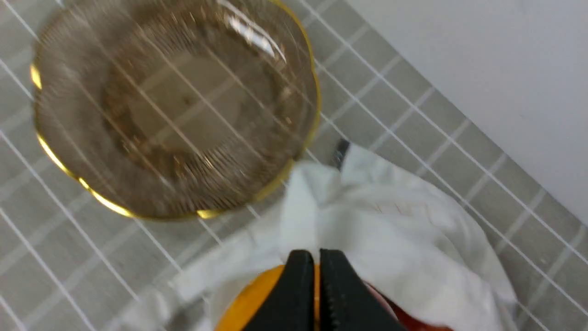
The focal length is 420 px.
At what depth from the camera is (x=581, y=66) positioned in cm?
29.0

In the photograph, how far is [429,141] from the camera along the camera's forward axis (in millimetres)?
406

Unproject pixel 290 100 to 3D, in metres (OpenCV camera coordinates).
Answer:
(-0.002, -0.065, 0.392)

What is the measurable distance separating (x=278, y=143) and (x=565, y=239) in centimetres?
28.2

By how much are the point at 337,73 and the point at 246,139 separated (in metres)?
0.12

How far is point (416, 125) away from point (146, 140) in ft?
0.83

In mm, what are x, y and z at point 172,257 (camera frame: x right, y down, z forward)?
(-98, 71, 336)

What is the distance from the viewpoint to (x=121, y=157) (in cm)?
35.0

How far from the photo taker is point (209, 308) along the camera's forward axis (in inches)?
12.21

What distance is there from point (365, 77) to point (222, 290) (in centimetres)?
24.6

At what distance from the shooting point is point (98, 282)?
12.75 inches

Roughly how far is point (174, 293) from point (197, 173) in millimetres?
101

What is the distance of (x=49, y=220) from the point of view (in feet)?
1.09

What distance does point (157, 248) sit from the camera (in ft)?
1.11

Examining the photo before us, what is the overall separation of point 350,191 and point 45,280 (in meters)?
0.25

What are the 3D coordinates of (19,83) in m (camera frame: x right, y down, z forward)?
(-0.235, -0.074, 0.358)

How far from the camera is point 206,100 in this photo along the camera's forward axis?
383 millimetres

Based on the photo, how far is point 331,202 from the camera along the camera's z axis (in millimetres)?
338
